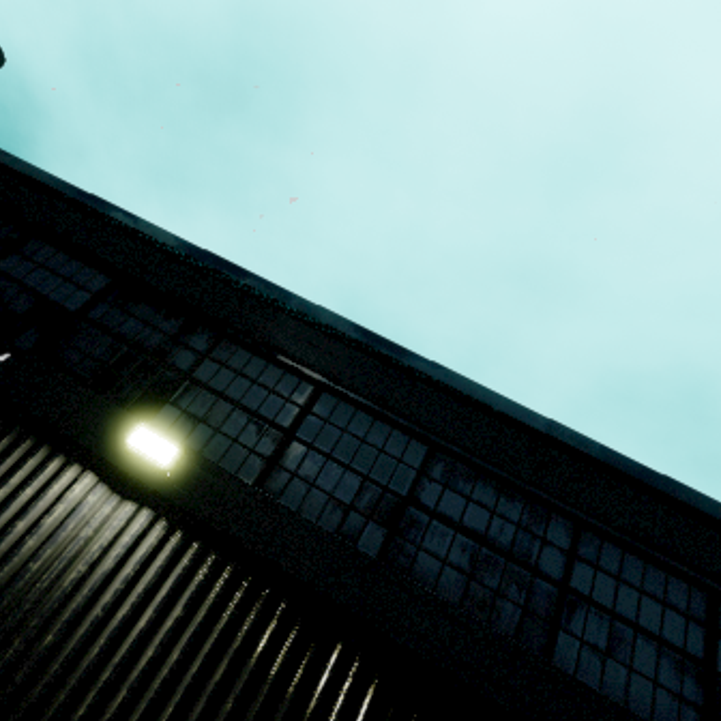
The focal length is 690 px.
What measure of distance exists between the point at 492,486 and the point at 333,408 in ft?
5.43

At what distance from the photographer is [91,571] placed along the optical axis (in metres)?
5.28

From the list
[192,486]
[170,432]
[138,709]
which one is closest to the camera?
[138,709]

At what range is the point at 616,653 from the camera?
6.16 metres

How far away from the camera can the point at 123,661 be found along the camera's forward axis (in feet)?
16.3

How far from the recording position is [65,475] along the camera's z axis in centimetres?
571

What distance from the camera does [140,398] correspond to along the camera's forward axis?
6.56m

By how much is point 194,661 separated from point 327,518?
5.44ft

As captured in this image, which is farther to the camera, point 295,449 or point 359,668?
point 295,449

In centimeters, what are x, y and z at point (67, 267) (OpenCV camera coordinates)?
(-335, -105, 742)

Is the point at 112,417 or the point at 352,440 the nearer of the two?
the point at 112,417

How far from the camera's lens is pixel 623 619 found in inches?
251

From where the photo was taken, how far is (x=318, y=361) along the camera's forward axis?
284 inches

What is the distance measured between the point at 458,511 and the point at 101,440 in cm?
329

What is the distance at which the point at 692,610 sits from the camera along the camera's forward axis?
6590 mm

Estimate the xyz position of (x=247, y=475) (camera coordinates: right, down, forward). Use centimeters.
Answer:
(-105, 103, 633)

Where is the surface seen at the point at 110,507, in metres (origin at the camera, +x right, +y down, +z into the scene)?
(-2.08, 1.22, 5.64)

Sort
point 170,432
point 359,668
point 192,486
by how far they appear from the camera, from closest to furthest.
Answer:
point 359,668 → point 192,486 → point 170,432

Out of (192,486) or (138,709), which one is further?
(192,486)

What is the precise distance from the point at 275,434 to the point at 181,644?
2102 millimetres

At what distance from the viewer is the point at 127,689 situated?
4873 mm

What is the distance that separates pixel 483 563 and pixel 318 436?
1806 mm

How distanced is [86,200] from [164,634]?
5072 mm
